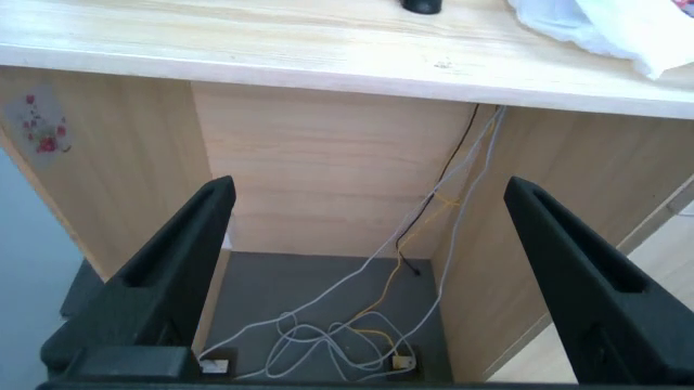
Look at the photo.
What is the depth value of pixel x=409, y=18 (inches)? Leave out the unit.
16.5

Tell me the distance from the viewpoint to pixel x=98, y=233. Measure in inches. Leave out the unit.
21.6

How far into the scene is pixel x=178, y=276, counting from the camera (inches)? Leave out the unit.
3.5

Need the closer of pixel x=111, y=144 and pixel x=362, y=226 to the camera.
pixel x=111, y=144

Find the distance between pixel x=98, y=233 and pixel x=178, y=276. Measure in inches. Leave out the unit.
22.4

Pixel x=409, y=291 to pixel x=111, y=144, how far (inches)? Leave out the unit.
37.9

